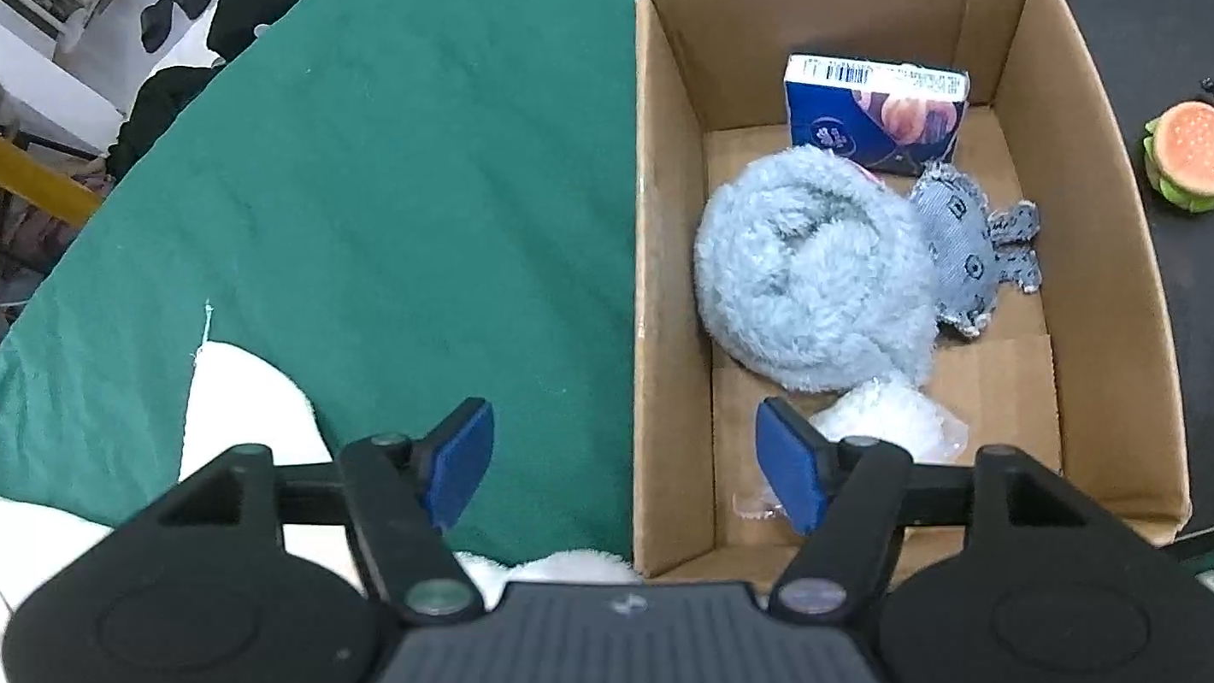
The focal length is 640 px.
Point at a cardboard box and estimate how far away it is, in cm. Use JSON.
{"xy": [1069, 377], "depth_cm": 19.1}
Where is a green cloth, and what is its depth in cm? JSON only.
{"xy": [395, 203], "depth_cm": 35.8}
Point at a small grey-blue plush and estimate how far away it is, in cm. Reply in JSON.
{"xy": [979, 250], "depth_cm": 21.5}
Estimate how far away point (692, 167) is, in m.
0.251
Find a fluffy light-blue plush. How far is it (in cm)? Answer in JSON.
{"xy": [813, 265], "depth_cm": 19.4}
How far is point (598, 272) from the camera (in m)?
0.303
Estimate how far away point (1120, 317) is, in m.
0.153
